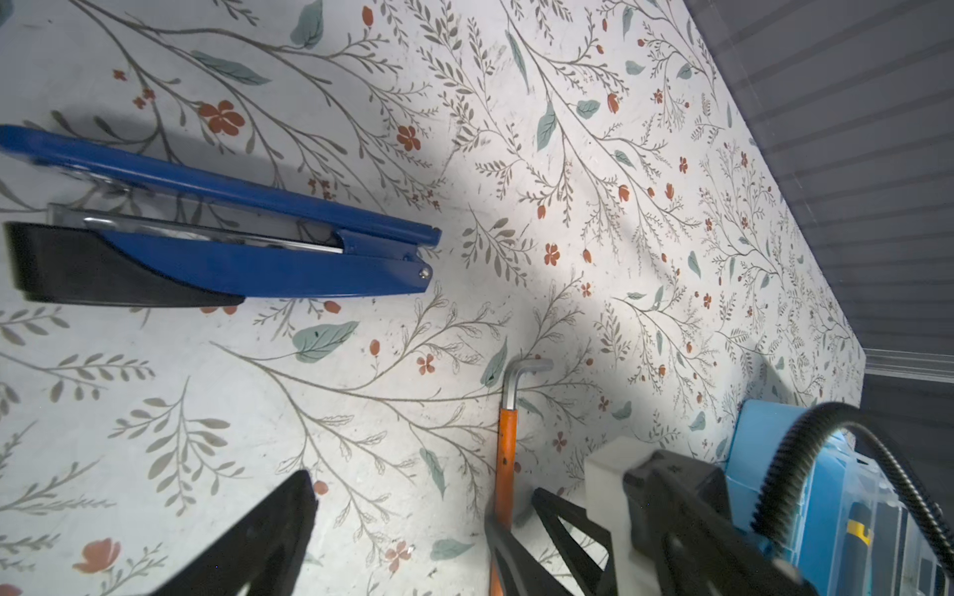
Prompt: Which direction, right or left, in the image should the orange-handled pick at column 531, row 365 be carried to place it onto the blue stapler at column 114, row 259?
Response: left

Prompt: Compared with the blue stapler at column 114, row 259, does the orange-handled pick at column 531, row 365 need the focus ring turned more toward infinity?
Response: yes

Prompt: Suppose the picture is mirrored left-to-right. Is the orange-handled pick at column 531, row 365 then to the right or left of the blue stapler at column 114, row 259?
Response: left

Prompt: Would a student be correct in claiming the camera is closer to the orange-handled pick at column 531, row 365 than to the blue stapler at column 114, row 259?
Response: no

